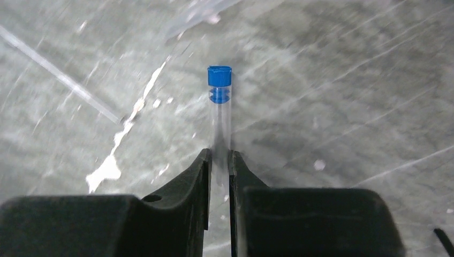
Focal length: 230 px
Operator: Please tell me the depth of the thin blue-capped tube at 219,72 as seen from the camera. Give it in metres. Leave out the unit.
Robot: 0.125
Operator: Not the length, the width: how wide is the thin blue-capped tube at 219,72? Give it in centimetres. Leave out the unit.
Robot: 1.2
